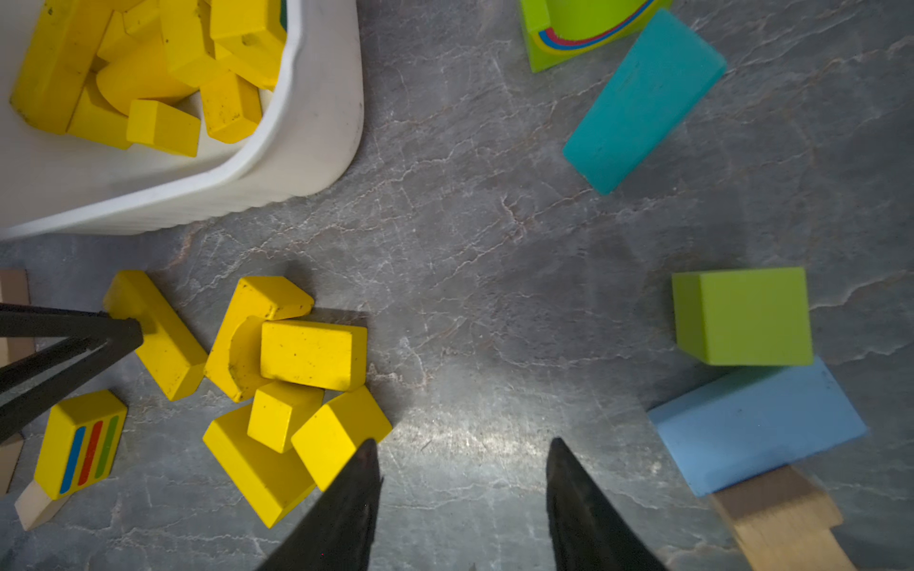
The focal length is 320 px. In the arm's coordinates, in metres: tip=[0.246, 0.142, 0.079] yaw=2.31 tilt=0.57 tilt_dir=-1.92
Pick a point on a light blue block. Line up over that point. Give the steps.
Light blue block: at (758, 424)
Going straight down, the gripper lands at: (498, 392)
Offset right in the image ≈ 0.098 m
Offset up in the image ≈ 0.001 m
Image right, in the arm's axes = (cos(yaw), sin(yaw)) = (cos(2.31), sin(2.31)) = (-0.674, 0.739)
Image up, in the arm's axes = (-sin(yaw), cos(yaw)) = (-0.739, -0.674)
Move = offset right * image right + offset up * image up = 0.098 * (-0.674, 0.739) + 0.001 * (-0.739, -0.674) = (-0.067, 0.072) m
Goal = tip + move = (0.246, 0.142) + (-0.067, 0.072) = (0.179, 0.214) m
Length of the move = sqrt((-0.067)^2 + 0.072^2) = 0.098 m
Lined up to begin with (within 0.02 m)? 0.098 >= 0.02, so no
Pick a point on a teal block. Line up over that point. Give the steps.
Teal block: at (643, 98)
Going straight down, the gripper lands at: (498, 392)
Offset right in the image ≈ 0.058 m
Offset up in the image ≈ 0.115 m
Image right, in the arm's axes = (cos(yaw), sin(yaw)) = (cos(2.31), sin(2.31)) = (-0.674, 0.739)
Image up, in the arm's axes = (-sin(yaw), cos(yaw)) = (-0.739, -0.674)
Move = offset right * image right + offset up * image up = 0.058 * (-0.674, 0.739) + 0.115 * (-0.739, -0.674) = (-0.124, -0.035) m
Goal = tip + move = (0.246, 0.142) + (-0.124, -0.035) = (0.122, 0.107) m
Length of the move = sqrt((-0.124)^2 + (-0.035)^2) = 0.129 m
Lined up to begin with (within 0.02 m)? 0.129 >= 0.02, so no
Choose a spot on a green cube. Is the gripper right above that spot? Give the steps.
Green cube: at (741, 317)
Going straight down, the gripper lands at: (498, 392)
Offset right in the image ≈ 0.087 m
Offset up in the image ≈ 0.039 m
Image right, in the arm's axes = (cos(yaw), sin(yaw)) = (cos(2.31), sin(2.31)) = (-0.674, 0.739)
Image up, in the arm's axes = (-sin(yaw), cos(yaw)) = (-0.739, -0.674)
Move = offset right * image right + offset up * image up = 0.087 * (-0.674, 0.739) + 0.039 * (-0.739, -0.674) = (-0.087, 0.038) m
Goal = tip + move = (0.246, 0.142) + (-0.087, 0.038) = (0.159, 0.180) m
Length of the move = sqrt((-0.087)^2 + 0.038^2) = 0.095 m
Lined up (within 0.02 m)? 0.095 >= 0.02, so no
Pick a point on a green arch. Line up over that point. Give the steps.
Green arch: at (570, 34)
Going straight down, the gripper lands at: (498, 392)
Offset right in the image ≈ 0.033 m
Offset up in the image ≈ 0.150 m
Image right, in the arm's axes = (cos(yaw), sin(yaw)) = (cos(2.31), sin(2.31)) = (-0.674, 0.739)
Image up, in the arm's axes = (-sin(yaw), cos(yaw)) = (-0.739, -0.674)
Move = offset right * image right + offset up * image up = 0.033 * (-0.674, 0.739) + 0.150 * (-0.739, -0.674) = (-0.133, -0.077) m
Goal = tip + move = (0.246, 0.142) + (-0.133, -0.077) = (0.113, 0.065) m
Length of the move = sqrt((-0.133)^2 + (-0.077)^2) = 0.154 m
Lined up to begin with (within 0.02 m)? 0.154 >= 0.02, so no
